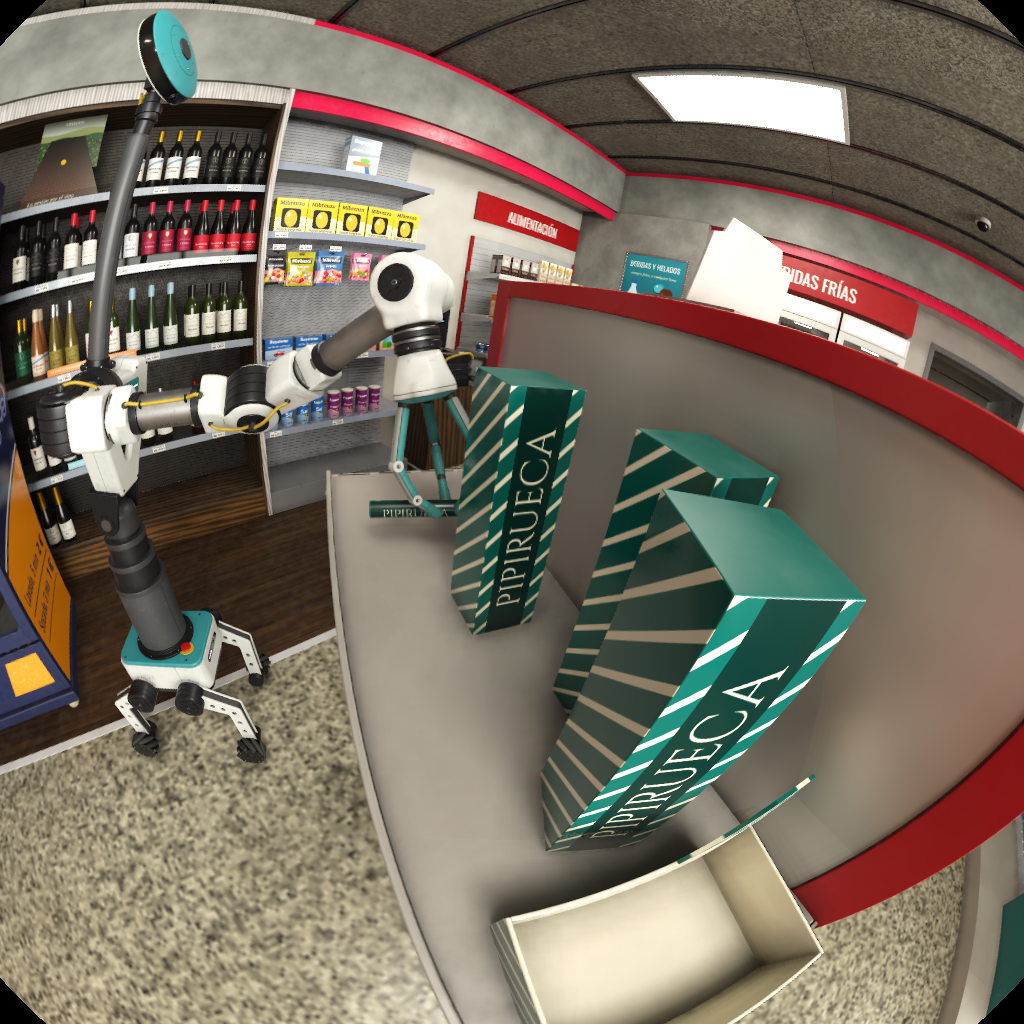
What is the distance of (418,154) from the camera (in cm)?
205.5

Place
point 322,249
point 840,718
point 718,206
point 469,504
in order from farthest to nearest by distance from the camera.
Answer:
1. point 718,206
2. point 322,249
3. point 469,504
4. point 840,718

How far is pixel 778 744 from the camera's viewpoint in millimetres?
253

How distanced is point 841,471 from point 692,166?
3.958 meters

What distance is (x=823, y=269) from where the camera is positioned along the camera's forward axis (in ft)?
7.409

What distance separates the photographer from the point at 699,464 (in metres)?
0.224

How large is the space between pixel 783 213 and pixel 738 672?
386.8 centimetres

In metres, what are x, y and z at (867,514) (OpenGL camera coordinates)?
(0.227, -0.002, -0.199)

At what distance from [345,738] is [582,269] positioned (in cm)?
421.0

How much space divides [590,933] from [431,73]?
3.165 m

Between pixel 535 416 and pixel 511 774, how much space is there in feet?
1.006

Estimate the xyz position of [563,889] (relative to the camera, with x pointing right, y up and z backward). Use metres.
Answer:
(0.038, -0.281, -0.219)

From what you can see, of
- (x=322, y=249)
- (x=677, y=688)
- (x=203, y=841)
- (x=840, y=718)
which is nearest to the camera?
(x=677, y=688)

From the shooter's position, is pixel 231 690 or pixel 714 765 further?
pixel 231 690

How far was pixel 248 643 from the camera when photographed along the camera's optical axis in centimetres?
114.2

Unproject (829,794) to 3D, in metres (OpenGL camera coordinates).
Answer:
(0.242, -0.215, -0.200)

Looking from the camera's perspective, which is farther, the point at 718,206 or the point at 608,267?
the point at 608,267

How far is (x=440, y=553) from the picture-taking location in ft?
1.887

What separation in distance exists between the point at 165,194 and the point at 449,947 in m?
2.471

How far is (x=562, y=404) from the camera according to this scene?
1.142 ft

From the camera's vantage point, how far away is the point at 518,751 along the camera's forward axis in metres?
0.330

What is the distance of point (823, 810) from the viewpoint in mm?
200

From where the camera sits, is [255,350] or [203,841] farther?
[255,350]
